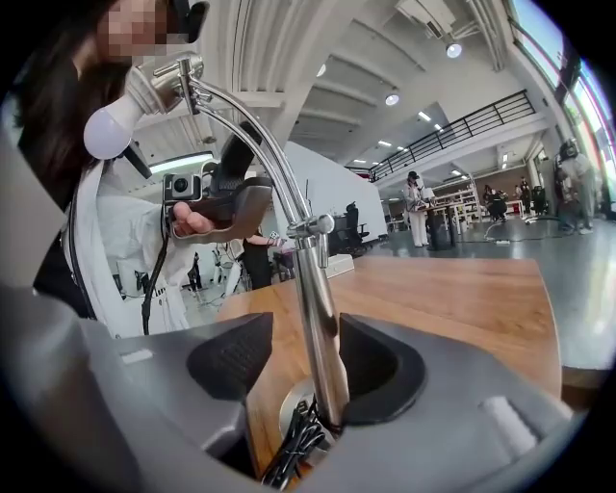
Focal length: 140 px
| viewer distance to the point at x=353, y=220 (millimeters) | 2713 |
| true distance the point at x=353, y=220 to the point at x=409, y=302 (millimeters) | 2517 |
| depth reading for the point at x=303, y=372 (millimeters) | 223 |
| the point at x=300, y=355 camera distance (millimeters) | 273 |
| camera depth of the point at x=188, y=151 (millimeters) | 1953 |
